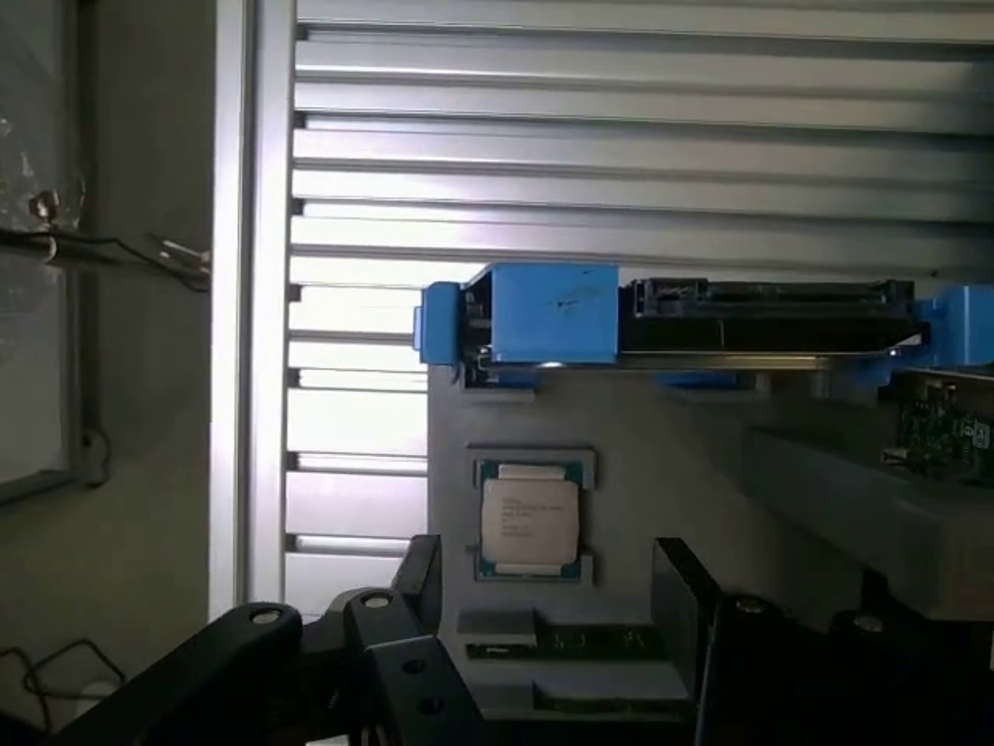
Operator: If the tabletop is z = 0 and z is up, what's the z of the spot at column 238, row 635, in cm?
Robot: It's 20.0 centimetres up.
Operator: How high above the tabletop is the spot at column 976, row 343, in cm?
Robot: It's 16.6 centimetres up.
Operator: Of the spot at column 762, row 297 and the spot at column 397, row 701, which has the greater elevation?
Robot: The spot at column 397, row 701 is higher.
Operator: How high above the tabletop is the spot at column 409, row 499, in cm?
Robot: It's 0.0 centimetres up.
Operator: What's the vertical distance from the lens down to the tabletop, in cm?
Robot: It's 28.7 centimetres up.
